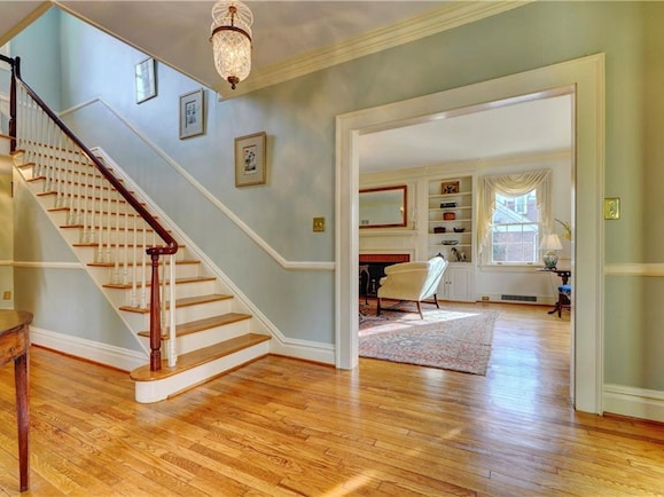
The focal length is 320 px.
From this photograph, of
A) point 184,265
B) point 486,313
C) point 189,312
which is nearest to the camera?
point 189,312

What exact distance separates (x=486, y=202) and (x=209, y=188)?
4.84 m

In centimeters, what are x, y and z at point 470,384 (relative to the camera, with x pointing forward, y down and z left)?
(232, 97, -99)

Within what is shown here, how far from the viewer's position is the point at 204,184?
3419 mm

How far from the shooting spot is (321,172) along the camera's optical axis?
108 inches

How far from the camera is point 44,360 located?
111 inches

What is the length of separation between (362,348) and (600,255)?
199cm

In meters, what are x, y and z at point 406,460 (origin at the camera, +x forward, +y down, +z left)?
(1.46, 0.96, -0.34)

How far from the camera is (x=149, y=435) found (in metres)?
1.64

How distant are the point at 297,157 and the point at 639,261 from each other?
7.97 feet

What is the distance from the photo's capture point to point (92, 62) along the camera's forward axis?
15.6ft

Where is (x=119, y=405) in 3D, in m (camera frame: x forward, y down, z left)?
(1.97, 0.99, 1.33)

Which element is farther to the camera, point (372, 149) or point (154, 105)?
point (372, 149)

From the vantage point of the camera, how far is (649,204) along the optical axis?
1.80 metres

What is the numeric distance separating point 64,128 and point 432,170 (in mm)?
5612

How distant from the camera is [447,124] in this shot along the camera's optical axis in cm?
417

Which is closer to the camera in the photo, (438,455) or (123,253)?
(438,455)

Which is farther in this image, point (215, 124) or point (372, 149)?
point (372, 149)

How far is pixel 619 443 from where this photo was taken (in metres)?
1.60

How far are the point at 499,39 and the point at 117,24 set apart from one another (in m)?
2.65

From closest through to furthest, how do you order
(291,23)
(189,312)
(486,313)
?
(291,23) → (189,312) → (486,313)

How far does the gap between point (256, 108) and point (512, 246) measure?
497cm

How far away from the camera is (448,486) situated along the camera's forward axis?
1.31 meters
